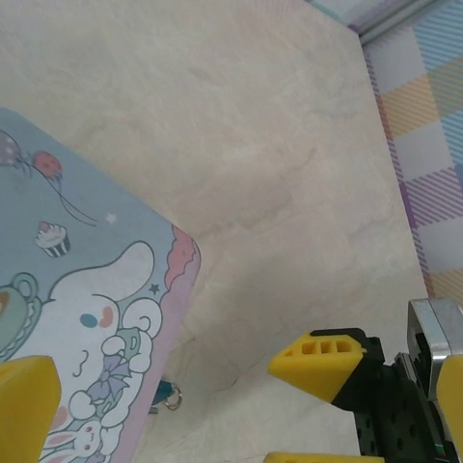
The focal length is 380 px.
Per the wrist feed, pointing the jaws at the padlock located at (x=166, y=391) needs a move down.
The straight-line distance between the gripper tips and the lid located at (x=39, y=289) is 0.11m.
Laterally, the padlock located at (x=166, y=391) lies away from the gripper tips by 0.05m left.
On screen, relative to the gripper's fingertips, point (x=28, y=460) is lower.
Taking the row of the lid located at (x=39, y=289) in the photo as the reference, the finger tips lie below it.
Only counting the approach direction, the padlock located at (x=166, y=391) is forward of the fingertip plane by 0.11m.
